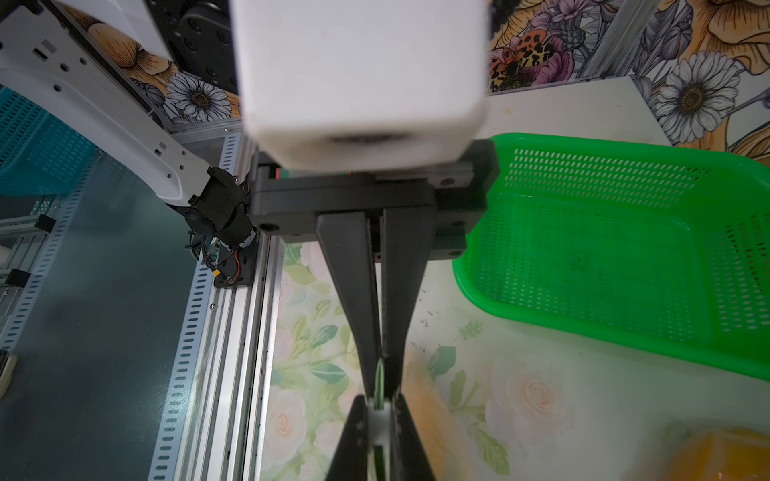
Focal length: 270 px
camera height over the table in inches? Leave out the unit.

16.4

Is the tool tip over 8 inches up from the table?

yes

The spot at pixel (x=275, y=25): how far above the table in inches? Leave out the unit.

15.6

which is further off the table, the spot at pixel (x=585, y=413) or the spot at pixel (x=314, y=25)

spot at pixel (x=314, y=25)

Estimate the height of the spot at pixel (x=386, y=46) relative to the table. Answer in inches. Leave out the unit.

15.5

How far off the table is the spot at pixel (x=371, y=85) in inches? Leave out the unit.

15.4

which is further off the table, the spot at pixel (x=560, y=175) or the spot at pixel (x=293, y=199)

spot at pixel (x=293, y=199)

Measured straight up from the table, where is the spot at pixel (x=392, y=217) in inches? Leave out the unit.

12.9

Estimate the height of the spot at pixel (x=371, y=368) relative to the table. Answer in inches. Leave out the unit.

12.1

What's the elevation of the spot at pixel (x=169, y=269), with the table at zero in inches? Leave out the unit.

0.0

